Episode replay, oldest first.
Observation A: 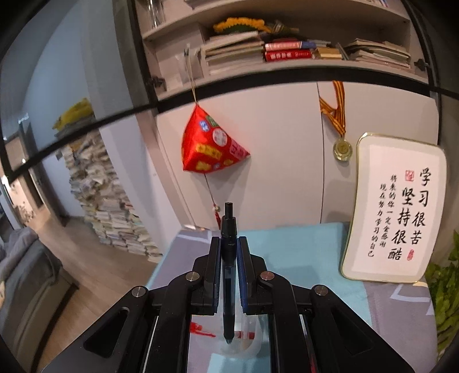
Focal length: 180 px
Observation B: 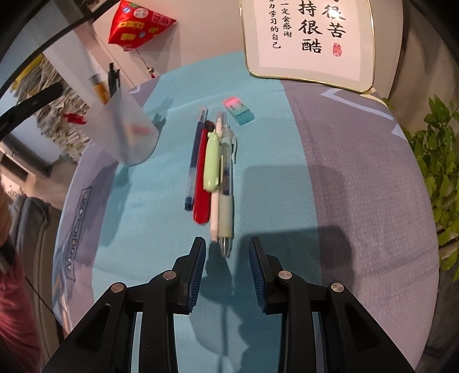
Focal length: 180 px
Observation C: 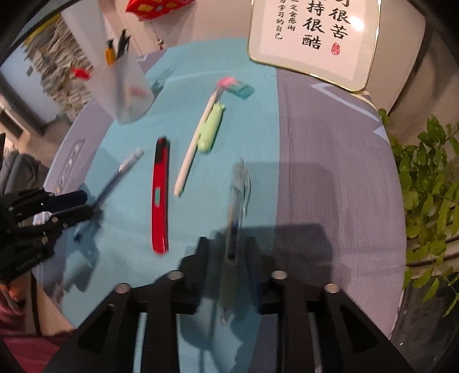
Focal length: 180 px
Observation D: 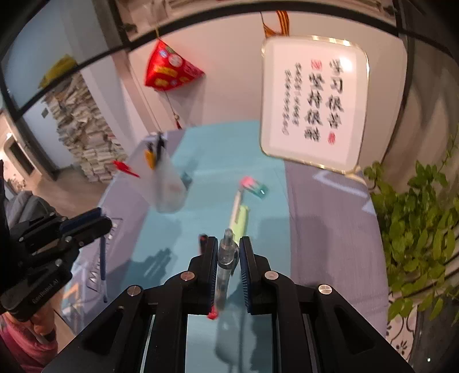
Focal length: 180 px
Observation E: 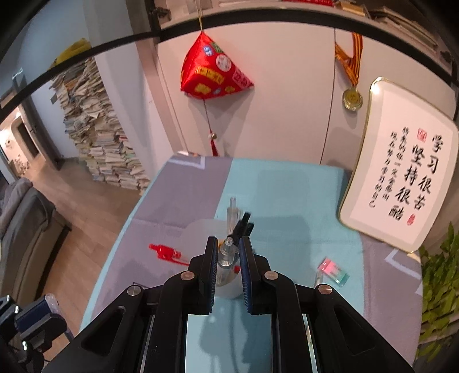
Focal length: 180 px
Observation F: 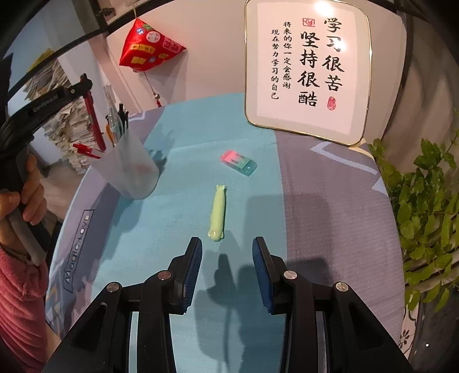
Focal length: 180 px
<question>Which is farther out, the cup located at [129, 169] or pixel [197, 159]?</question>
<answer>pixel [197, 159]</answer>
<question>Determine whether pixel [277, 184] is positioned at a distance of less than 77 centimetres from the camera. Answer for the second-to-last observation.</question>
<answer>yes</answer>
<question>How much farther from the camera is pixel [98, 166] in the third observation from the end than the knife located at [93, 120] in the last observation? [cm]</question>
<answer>98.1</answer>
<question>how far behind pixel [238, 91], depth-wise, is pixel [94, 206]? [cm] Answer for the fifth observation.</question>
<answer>70.7</answer>
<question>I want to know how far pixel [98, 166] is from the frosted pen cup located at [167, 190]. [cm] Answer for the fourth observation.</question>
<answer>132.8</answer>
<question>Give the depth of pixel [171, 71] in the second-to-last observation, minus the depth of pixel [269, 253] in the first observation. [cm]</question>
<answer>10.0</answer>
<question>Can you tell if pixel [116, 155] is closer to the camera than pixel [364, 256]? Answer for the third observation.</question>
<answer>no</answer>
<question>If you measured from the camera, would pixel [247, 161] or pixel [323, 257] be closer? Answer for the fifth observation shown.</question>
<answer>pixel [323, 257]</answer>
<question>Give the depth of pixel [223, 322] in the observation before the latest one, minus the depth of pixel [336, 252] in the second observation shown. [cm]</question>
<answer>7.2</answer>
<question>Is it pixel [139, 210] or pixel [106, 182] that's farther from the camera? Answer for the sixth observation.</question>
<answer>pixel [106, 182]</answer>
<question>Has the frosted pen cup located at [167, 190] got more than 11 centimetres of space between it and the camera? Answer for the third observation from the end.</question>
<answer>yes</answer>
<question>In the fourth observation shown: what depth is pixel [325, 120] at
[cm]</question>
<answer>24.7</answer>
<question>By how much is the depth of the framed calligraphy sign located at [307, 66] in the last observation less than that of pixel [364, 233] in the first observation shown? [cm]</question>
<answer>3.1</answer>
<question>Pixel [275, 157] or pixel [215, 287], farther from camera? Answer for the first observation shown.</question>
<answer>pixel [275, 157]</answer>
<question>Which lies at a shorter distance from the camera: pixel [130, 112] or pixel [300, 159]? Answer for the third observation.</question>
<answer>pixel [300, 159]</answer>
